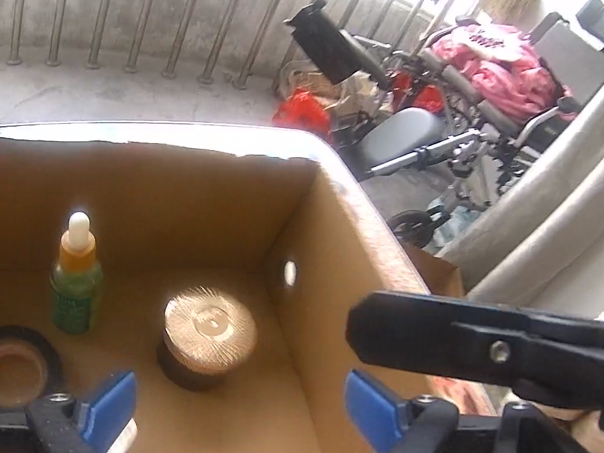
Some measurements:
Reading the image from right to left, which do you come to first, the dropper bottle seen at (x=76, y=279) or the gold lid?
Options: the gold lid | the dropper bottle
the gold lid

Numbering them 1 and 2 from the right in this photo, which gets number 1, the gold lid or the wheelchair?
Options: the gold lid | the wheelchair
the wheelchair

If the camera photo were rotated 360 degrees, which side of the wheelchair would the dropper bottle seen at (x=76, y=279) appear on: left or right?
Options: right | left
left

